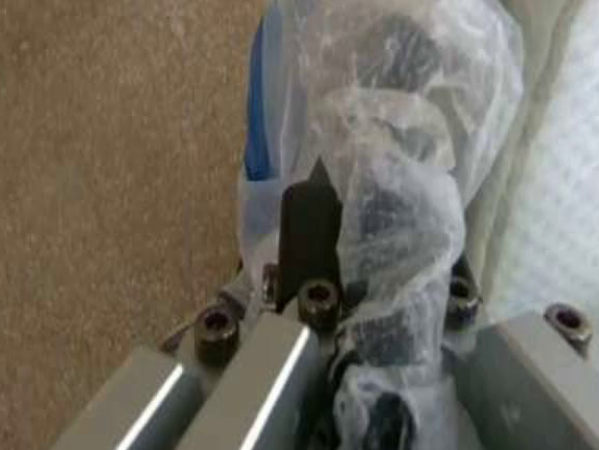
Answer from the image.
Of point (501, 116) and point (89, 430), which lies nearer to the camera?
Point (89, 430)

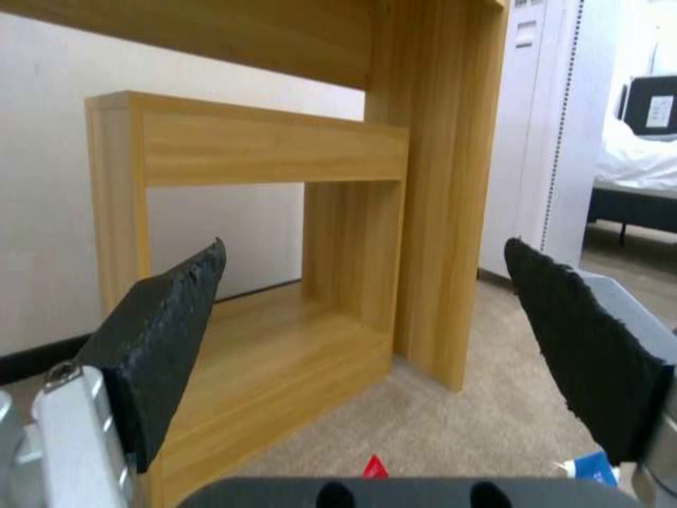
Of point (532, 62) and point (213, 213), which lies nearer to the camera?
Point (213, 213)

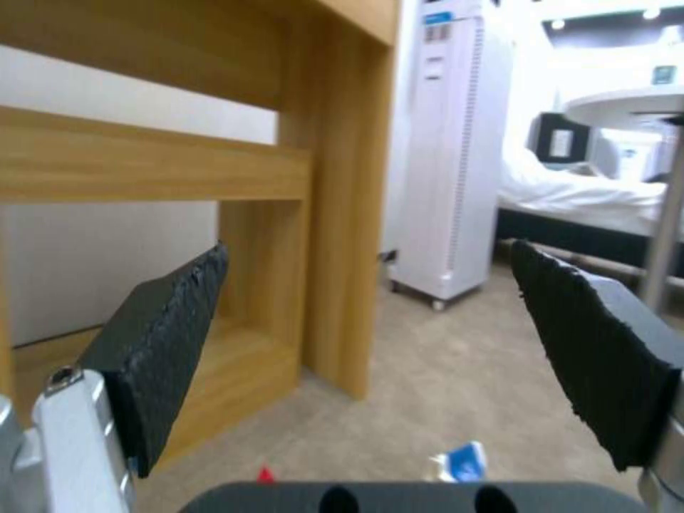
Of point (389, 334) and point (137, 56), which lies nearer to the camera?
Point (137, 56)

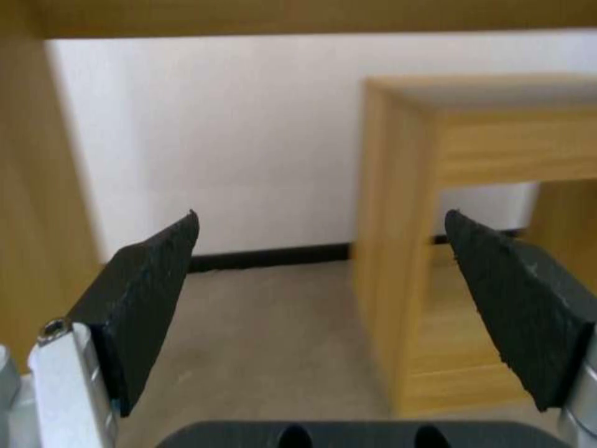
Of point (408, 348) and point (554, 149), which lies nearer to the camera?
Point (554, 149)

